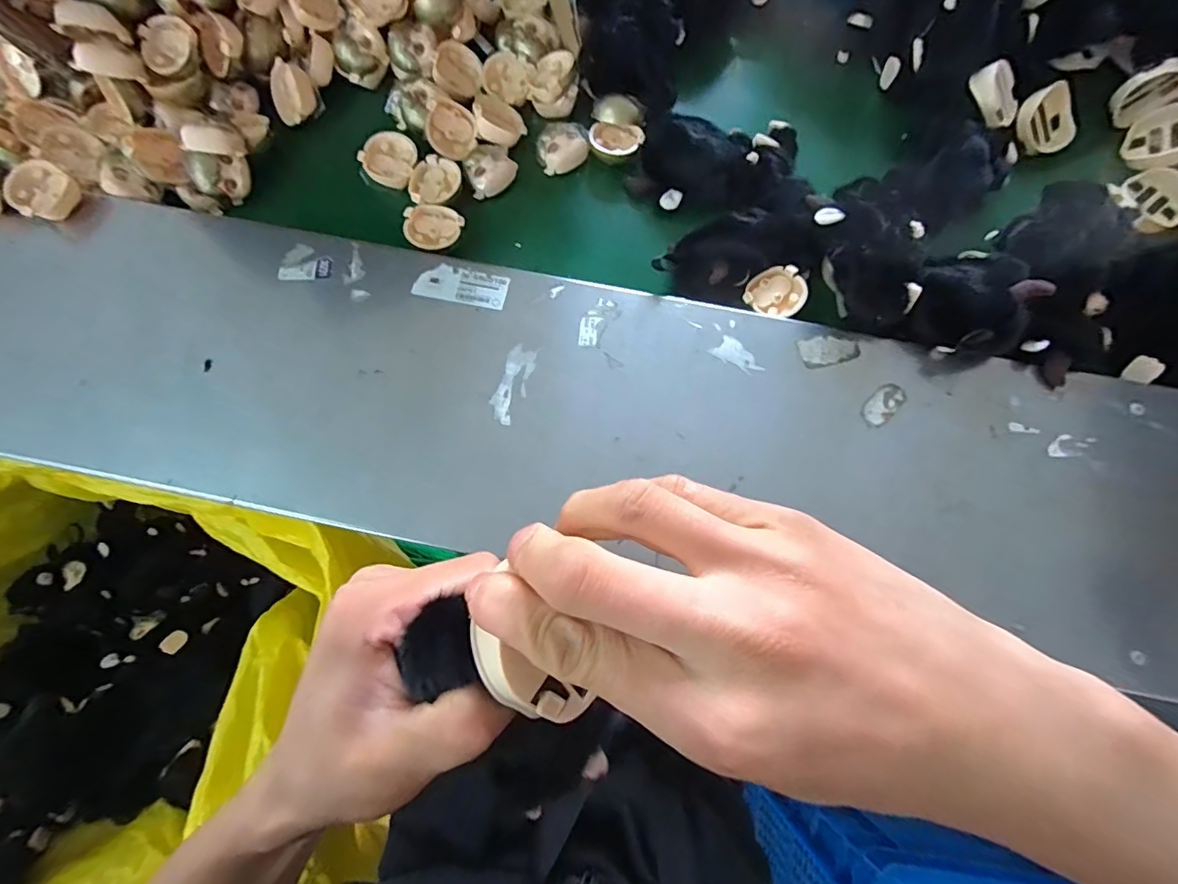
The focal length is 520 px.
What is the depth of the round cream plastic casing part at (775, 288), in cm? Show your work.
Edges: (742, 293), (808, 293)
Physical size ≈ 5.7 cm
Size in the image = 808 - 742 = 66 px
Depth = focal length * physical size / size in the image = 520 * 5.7 / 66 = 44.9 cm
